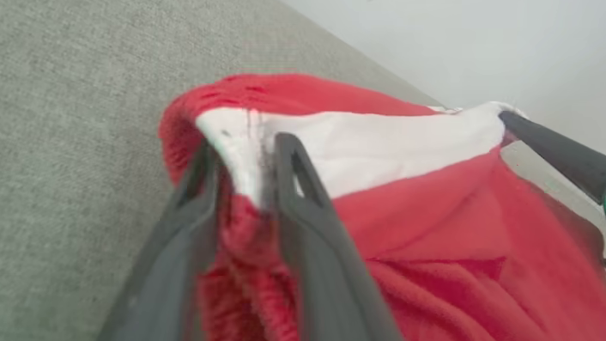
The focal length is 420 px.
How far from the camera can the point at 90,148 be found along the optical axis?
0.112 metres

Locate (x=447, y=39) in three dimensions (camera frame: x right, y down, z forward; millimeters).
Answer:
(167, -153, 494)

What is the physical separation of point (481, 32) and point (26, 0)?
48.6 cm

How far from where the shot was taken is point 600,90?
587mm

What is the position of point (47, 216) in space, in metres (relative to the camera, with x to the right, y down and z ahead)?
(-0.062, 0.012, 0.094)

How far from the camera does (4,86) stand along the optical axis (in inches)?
3.99

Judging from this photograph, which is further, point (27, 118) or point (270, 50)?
point (270, 50)

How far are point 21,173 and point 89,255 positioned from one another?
1.06 inches

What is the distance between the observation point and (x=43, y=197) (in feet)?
0.313

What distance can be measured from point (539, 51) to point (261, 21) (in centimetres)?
42.1

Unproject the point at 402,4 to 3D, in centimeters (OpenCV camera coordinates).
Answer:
(10.8, -18.0, 45.2)

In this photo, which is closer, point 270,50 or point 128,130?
point 128,130

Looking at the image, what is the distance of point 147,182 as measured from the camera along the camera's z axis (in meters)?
0.120

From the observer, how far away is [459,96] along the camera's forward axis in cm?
56.4

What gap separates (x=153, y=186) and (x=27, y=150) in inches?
1.43

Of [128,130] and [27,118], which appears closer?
[27,118]

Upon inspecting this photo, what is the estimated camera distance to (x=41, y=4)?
0.407ft

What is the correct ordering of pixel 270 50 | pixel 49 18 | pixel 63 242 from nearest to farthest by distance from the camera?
pixel 63 242
pixel 49 18
pixel 270 50

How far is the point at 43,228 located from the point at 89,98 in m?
0.046

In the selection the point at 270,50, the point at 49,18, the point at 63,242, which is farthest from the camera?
the point at 270,50

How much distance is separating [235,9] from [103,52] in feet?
0.364

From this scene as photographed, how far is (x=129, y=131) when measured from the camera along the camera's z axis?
0.407 ft

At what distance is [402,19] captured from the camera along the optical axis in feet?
1.528
